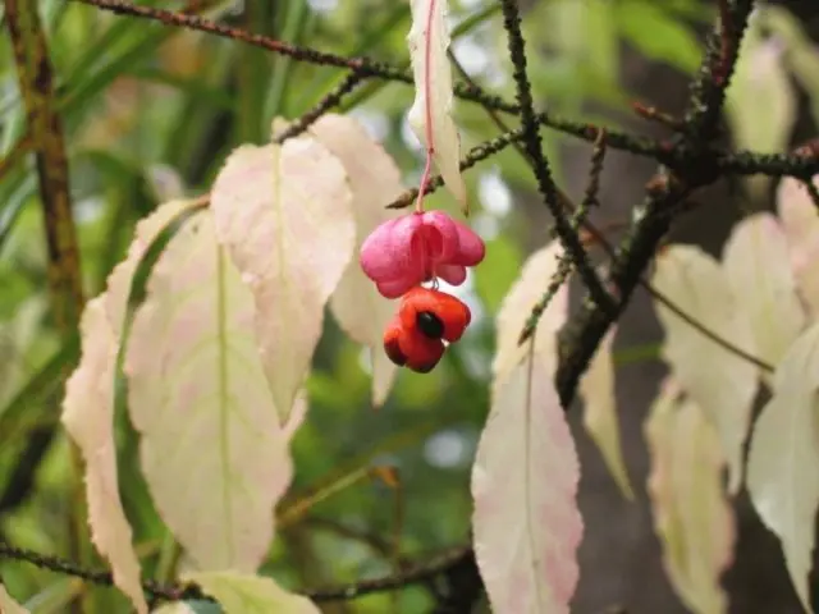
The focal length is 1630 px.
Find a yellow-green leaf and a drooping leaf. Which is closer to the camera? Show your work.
Yellow-green leaf: pixel (605, 412), depth ≈ 23.5 cm
Drooping leaf: pixel (205, 406), depth ≈ 19.6 cm
Compare the depths: 19.6 < 23.5
Closer: drooping leaf
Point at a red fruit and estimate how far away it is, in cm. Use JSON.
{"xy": [434, 314], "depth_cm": 15.7}
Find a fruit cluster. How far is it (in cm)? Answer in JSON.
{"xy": [413, 267], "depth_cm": 16.2}
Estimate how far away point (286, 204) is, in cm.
18.2
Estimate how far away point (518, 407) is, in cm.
19.0
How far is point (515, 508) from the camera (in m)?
0.183
